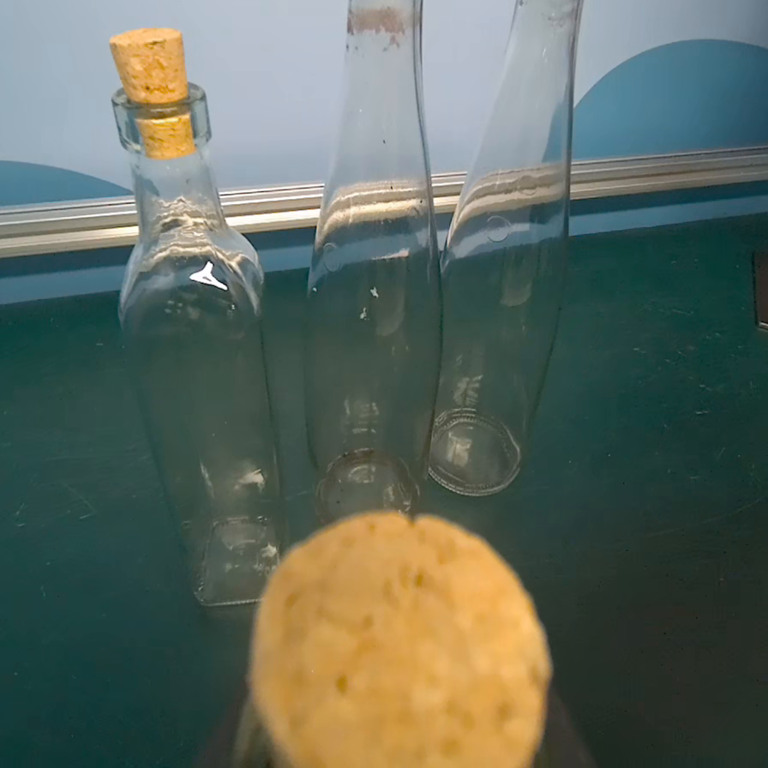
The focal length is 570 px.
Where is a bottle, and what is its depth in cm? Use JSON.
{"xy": [189, 304], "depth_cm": 20.7}
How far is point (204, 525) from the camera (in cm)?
27.2
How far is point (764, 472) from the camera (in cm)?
40.9
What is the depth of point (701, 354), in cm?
50.4
